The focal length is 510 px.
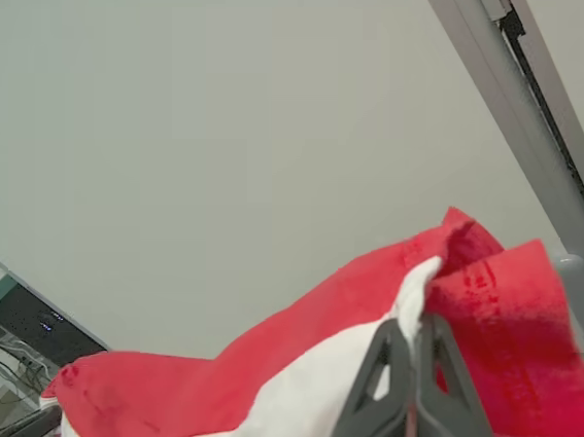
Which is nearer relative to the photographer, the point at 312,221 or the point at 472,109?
the point at 472,109

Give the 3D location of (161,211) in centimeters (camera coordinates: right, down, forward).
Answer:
(-18.2, -0.7, 78.4)

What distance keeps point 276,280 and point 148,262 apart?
22.9cm

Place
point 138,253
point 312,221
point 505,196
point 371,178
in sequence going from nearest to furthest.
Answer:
point 505,196, point 371,178, point 312,221, point 138,253

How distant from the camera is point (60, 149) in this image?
2.596ft

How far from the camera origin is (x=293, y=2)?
502 millimetres

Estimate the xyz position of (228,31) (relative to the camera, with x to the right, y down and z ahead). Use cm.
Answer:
(-6.0, -18.4, 55.5)

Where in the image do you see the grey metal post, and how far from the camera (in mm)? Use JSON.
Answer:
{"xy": [538, 144], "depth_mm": 455}

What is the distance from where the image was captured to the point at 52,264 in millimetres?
981

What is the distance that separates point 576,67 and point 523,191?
0.132 meters

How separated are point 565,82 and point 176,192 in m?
0.518

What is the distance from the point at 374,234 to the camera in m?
0.621

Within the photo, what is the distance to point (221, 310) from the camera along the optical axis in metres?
0.877

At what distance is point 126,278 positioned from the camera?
927 millimetres

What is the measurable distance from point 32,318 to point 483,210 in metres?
1.782

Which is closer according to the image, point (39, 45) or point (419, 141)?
point (419, 141)

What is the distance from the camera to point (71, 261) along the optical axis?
0.954 metres

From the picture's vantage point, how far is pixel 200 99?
628 millimetres
